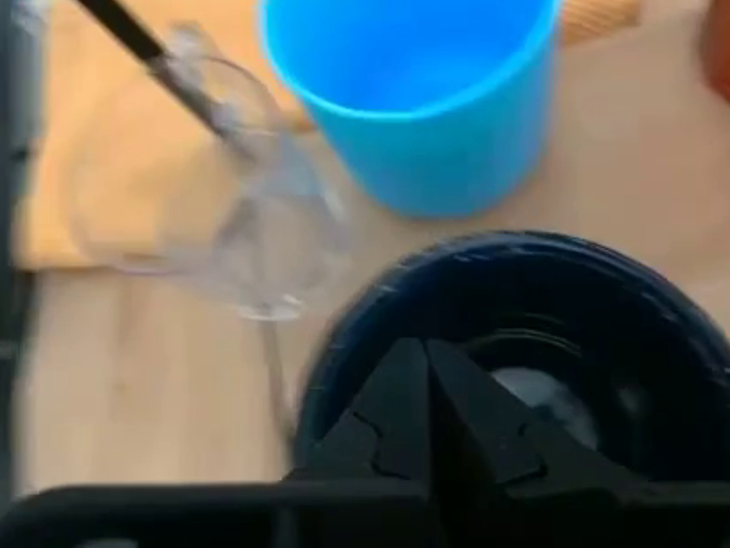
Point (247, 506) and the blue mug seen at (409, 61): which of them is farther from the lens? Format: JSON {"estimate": "blue mug seen at (409, 61)"}
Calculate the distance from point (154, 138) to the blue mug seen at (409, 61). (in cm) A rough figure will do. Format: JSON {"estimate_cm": 16}
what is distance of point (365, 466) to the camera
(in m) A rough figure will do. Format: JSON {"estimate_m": 0.06}
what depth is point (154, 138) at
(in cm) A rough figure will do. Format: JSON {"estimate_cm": 32}
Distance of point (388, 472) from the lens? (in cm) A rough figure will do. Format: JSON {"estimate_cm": 6}
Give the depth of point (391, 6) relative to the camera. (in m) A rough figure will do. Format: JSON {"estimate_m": 0.20}
